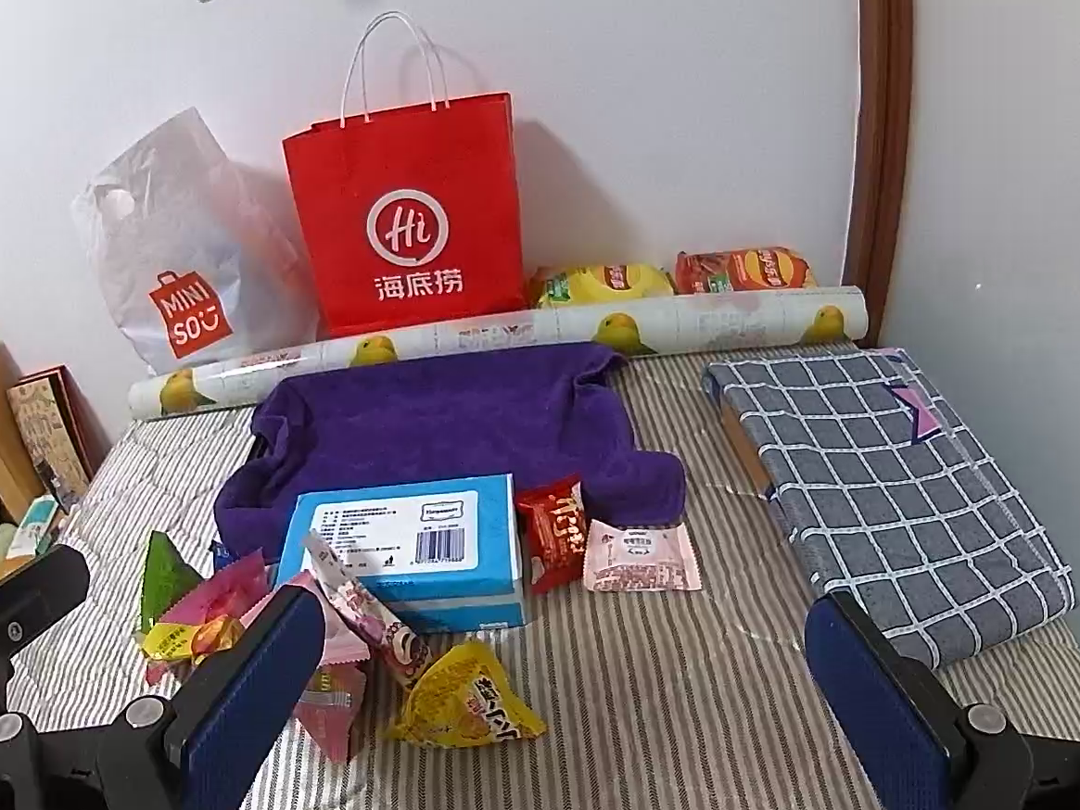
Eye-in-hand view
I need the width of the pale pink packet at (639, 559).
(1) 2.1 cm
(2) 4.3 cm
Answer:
(2)
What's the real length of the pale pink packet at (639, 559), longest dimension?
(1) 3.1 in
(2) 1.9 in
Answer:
(1)
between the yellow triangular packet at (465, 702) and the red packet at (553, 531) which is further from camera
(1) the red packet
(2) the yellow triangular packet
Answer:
(1)
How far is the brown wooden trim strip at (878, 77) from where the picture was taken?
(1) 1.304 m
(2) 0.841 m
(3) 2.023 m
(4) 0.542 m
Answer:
(4)
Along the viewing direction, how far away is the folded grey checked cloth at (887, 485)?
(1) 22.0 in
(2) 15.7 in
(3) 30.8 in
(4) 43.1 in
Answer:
(2)
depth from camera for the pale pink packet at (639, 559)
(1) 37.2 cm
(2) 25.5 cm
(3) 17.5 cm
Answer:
(1)
